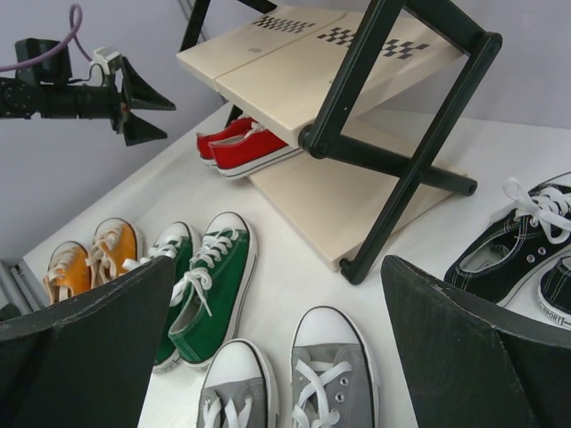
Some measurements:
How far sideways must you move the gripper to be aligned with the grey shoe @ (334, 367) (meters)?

right 0.050

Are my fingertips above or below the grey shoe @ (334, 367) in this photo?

above

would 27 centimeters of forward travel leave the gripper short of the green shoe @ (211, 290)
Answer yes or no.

no

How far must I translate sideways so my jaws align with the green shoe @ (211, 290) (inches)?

left 3.6

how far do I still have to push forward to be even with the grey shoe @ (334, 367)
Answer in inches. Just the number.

0.9

